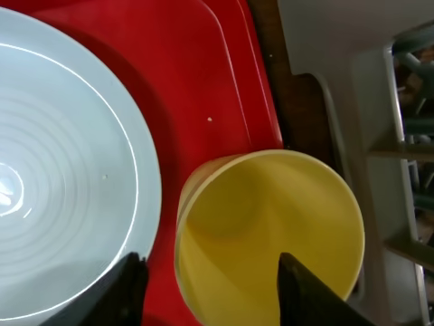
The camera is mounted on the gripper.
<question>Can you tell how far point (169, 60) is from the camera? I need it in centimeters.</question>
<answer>Looks like 17.5cm.</answer>
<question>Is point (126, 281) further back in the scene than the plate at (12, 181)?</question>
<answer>No</answer>
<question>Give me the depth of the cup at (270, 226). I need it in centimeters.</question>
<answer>I'd estimate 17.0cm.</answer>
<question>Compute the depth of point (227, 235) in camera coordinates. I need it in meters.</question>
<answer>About 0.185m from the camera.</answer>
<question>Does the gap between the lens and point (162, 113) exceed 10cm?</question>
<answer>Yes</answer>
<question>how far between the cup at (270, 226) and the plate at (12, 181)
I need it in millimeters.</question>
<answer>Roughly 149mm in a straight line.</answer>
